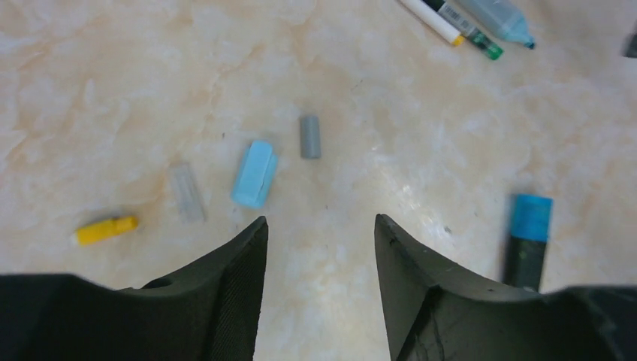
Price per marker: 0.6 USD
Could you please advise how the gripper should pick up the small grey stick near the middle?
Grip it gently across its narrow sides
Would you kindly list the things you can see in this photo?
Gripper fingers, small blocks or sticks, pen-like items, a bottle-like object, a marbled surface
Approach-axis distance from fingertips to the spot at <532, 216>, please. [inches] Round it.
2
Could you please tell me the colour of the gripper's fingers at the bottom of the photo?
Black
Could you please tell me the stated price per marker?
0.6 USD
